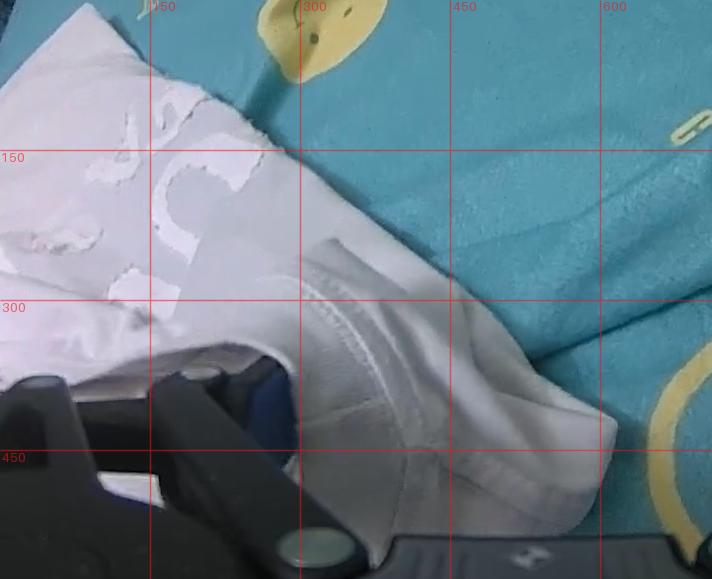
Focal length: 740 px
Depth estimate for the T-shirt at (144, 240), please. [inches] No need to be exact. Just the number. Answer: 11
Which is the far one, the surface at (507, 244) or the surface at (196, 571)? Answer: surface at (507, 244)
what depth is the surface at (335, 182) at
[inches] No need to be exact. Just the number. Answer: 10
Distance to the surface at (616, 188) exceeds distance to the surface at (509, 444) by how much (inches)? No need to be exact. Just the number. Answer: 2
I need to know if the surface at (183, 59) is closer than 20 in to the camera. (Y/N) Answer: Y.
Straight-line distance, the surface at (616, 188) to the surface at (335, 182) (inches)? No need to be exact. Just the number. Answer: 4
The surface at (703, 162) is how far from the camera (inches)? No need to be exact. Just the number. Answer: 7
